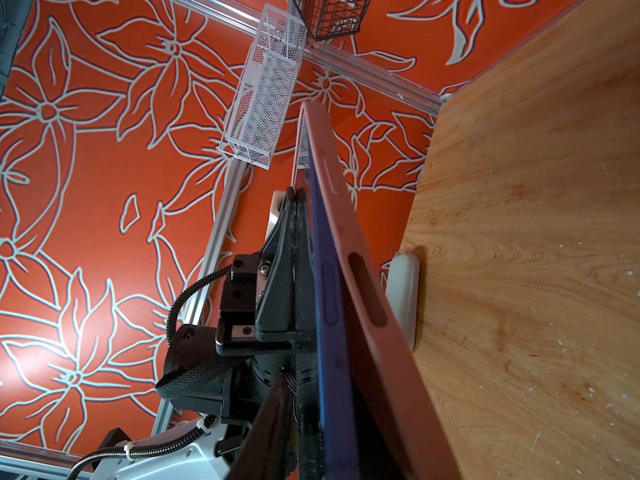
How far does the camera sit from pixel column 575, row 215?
~29.2 centimeters
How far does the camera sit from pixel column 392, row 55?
~60.7 centimeters
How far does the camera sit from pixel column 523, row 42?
~44.4 centimeters
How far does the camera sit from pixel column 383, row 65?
~64.7 centimeters
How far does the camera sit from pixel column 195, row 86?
~62.4 centimeters
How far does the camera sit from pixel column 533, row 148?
~36.7 centimeters
